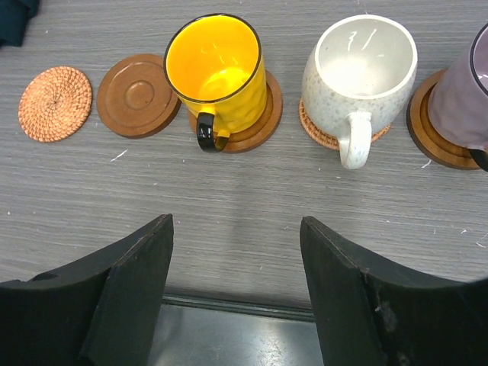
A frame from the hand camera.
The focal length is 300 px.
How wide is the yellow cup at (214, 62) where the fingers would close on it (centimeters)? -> It measures about 7.7 centimeters.
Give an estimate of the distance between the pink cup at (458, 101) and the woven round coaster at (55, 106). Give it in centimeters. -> Around 44.5 centimeters.
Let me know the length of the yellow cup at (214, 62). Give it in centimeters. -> 11.2 centimeters, roughly.
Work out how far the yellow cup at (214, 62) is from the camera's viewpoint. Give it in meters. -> About 0.325 meters.
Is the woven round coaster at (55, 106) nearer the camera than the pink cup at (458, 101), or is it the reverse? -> That would be the pink cup.
